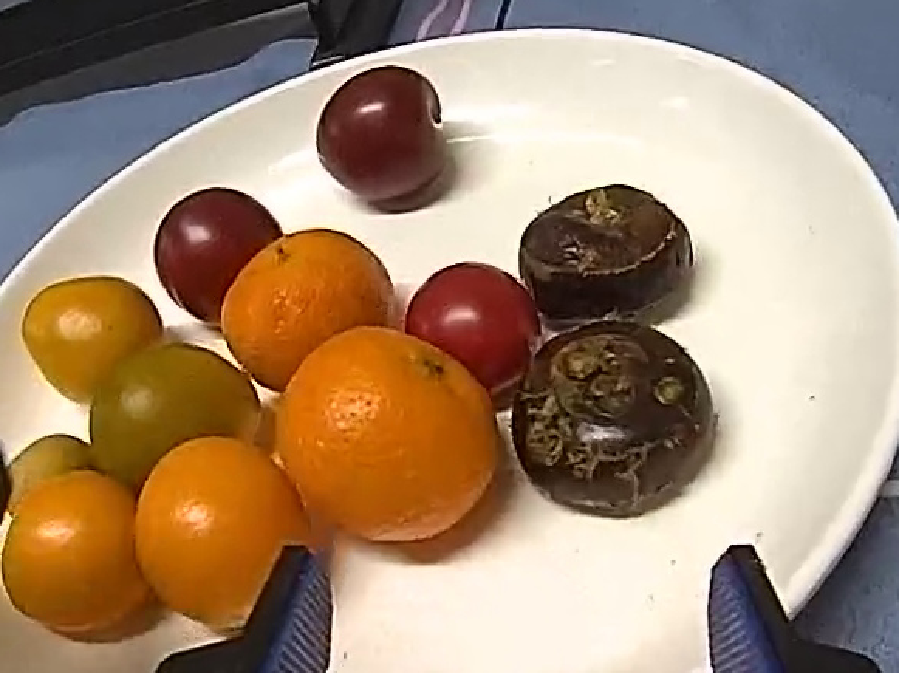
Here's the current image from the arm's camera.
> In this photo, which edge of the dark brown fruit @ x=615, y=409 faces toward the large orange mandarin @ x=382, y=430: right or left?
Left.
> Approaching the dark brown fruit @ x=615, y=409 to sweep it apart from the large orange mandarin @ x=382, y=430: come at it from the right or left, in camera terms?
Left.
